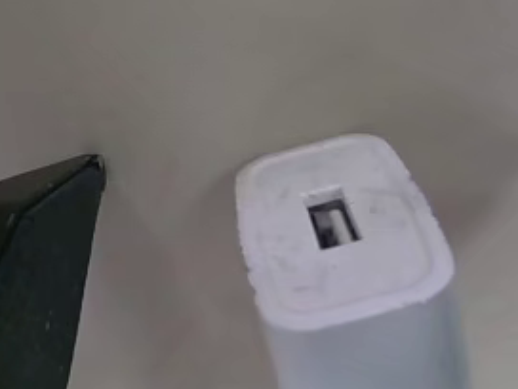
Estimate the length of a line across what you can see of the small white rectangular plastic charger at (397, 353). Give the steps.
Physical size ≈ 2.2 cm
Opposite edges: (279, 387), (461, 336)
Size in the image = √((461 − 279)² + (387 − 336)²) = 189 px
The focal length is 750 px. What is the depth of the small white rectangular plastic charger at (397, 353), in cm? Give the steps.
Depth = focal length × physical size ÷ size in the image = 750 × 2.2 ÷ 189 = 8.7 cm
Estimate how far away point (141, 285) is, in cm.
11.3
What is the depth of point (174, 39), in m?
0.10
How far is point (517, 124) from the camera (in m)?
0.11
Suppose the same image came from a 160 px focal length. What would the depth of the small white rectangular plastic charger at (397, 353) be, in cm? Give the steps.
Depth = focal length × physical size ÷ size in the image = 160 × 2.2 ÷ 189 = 1.9 cm
